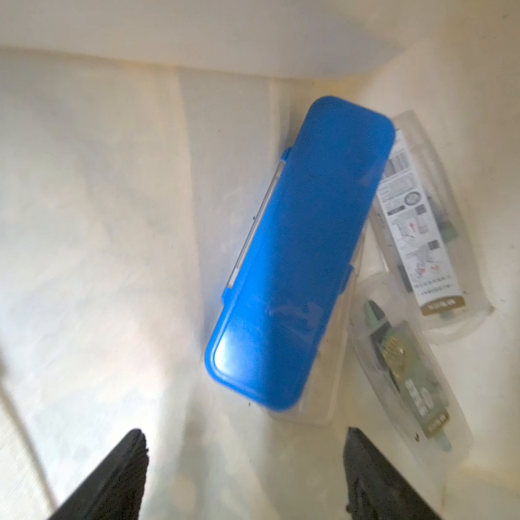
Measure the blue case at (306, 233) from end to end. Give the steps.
Physical size ≈ 14.8 cm
Opposite edges: (241, 393), (359, 106)
Size in pixels = √((359 − 241)² + (393 − 106)²) = 310 px
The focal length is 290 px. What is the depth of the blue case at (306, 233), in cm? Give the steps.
Depth = focal length × physical size / size in pixels = 290 × 14.8 / 310 = 13.8 cm
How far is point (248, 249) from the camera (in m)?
0.149
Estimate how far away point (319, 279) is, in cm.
14.2
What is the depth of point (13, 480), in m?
0.106
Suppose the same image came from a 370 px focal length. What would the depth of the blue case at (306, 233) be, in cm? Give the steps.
Depth = focal length × physical size / size in pixels = 370 × 14.8 / 310 = 17.7 cm
